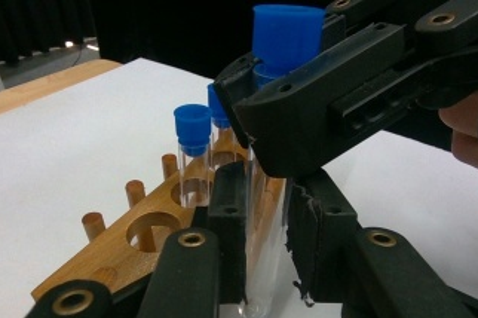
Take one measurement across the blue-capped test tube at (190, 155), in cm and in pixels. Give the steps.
Physical span ≈ 1.4 cm
Endpoints: (178, 156), (209, 155)
Span in pixels = sqrt((209 - 178)^2 + (156 - 155)^2) = 31 px
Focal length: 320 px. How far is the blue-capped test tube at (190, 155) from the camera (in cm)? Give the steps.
Distance = focal length * physical span / span in pixels = 320 * 1.4 / 31 = 14.5 cm
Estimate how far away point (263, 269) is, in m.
0.099
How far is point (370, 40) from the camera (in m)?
0.075
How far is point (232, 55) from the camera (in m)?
1.085
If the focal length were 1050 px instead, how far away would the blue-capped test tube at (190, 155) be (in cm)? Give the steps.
Distance = focal length * physical span / span in pixels = 1050 * 1.4 / 31 = 47.4 cm
